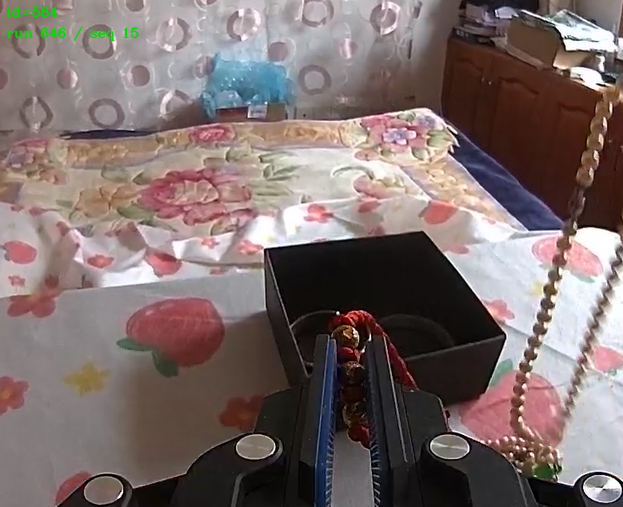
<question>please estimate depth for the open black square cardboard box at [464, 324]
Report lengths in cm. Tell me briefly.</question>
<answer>Depth: 33 cm.</answer>
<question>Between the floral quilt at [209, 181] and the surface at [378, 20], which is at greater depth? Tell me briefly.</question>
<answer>The surface at [378, 20] is the farther one.</answer>
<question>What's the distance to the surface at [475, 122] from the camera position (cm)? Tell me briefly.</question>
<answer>I'd say 212 cm.</answer>
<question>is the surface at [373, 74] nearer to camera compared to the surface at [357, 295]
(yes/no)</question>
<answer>no</answer>
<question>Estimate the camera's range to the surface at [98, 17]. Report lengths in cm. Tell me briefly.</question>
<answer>Close to 173 cm.</answer>
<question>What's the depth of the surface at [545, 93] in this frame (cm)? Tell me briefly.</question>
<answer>165 cm.</answer>
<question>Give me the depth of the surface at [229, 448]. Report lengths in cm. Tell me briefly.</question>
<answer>Close to 8 cm.</answer>
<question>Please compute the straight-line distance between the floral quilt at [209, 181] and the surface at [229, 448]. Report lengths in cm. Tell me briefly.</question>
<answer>118 cm or so.</answer>
